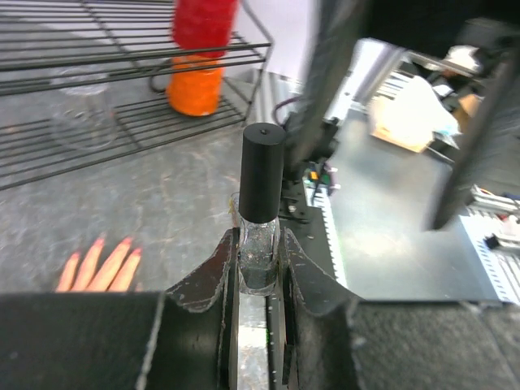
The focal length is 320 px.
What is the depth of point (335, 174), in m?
0.626
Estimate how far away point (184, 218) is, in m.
0.457
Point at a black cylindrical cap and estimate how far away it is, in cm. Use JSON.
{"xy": [262, 146], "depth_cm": 10.0}
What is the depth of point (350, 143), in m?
0.707
